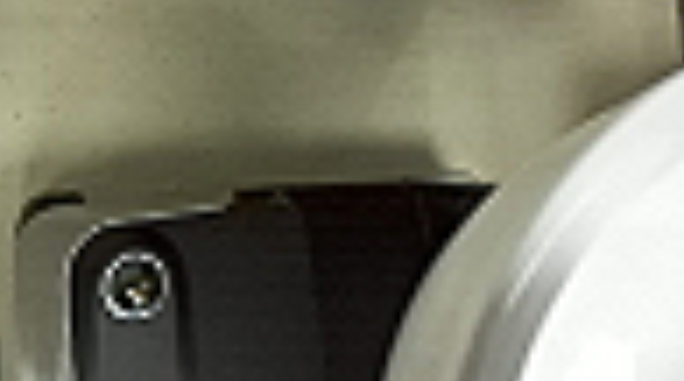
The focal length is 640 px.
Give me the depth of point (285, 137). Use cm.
92.4 cm
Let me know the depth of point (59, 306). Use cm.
48.6 cm
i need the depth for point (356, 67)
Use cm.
100.1 cm
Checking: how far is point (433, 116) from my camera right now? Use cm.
108.5 cm
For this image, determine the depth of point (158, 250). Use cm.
52.1 cm
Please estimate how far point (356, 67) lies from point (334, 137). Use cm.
12.1 cm
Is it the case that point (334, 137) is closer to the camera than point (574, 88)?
yes
